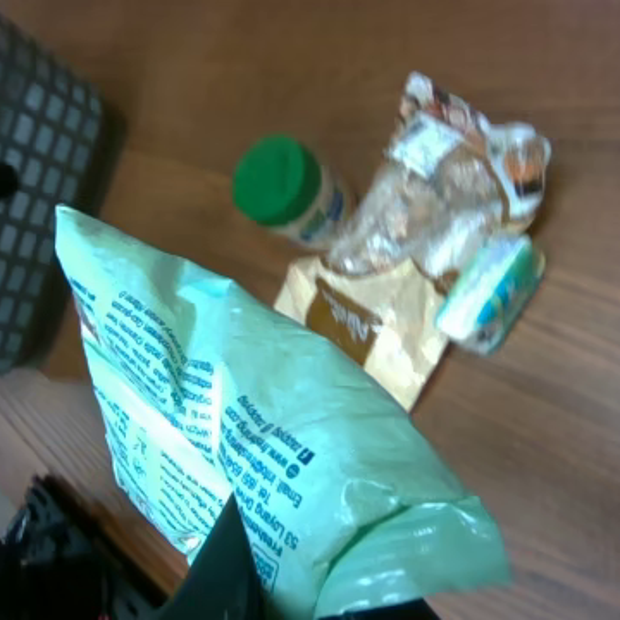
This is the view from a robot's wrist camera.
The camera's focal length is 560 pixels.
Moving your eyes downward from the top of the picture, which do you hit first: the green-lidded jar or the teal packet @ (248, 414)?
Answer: the green-lidded jar
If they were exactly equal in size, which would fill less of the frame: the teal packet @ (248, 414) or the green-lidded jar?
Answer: the green-lidded jar
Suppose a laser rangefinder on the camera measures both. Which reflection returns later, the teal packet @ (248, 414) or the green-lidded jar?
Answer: the green-lidded jar
